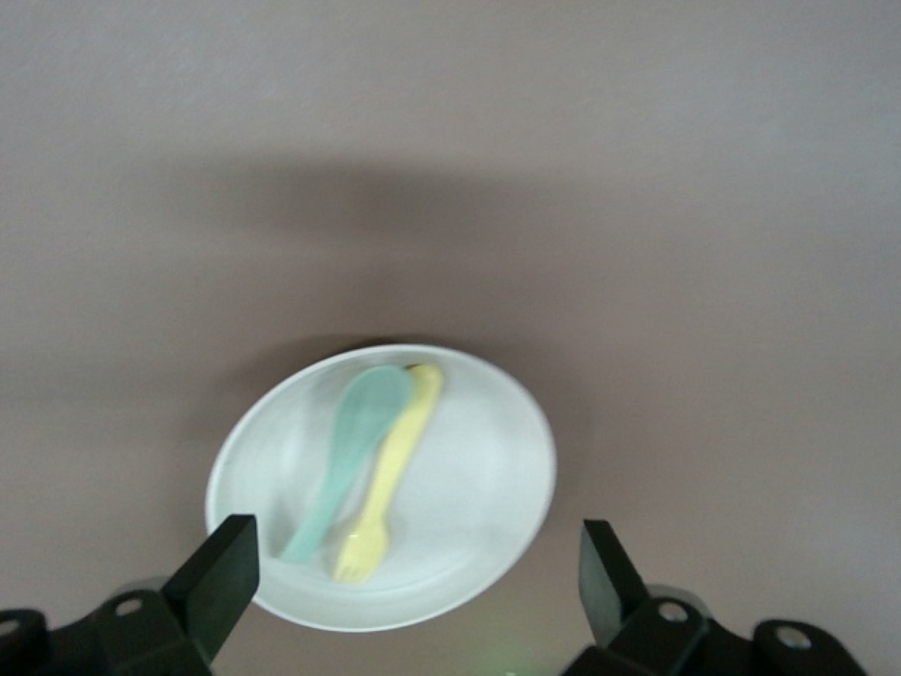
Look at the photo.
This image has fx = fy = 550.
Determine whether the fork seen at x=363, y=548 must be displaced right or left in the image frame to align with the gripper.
right
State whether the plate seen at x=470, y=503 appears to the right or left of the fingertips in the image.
right
